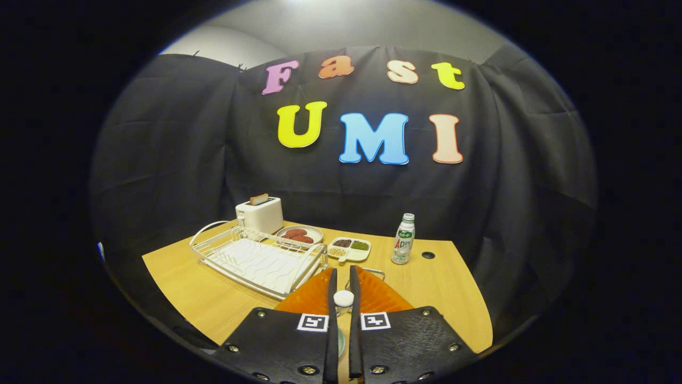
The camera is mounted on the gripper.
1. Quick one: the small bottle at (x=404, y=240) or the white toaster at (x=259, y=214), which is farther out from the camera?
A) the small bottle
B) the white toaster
B
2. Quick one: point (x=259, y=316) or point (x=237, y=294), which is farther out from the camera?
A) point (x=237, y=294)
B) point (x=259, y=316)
A
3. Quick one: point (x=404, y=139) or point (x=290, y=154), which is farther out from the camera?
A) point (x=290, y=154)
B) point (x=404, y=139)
A
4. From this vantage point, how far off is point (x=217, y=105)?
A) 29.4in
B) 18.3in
A
